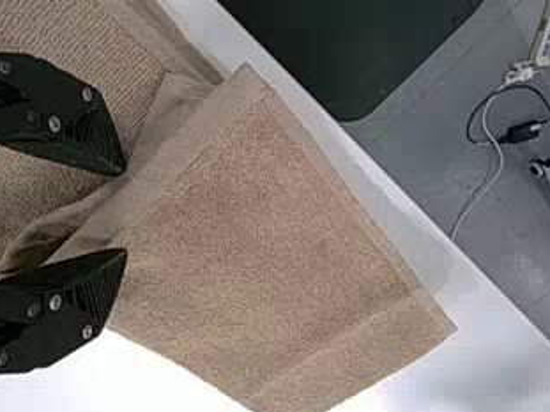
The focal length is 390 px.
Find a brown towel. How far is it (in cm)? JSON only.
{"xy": [275, 296], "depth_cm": 26.4}
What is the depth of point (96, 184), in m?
0.206
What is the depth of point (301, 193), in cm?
22.8
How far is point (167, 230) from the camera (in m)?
0.215
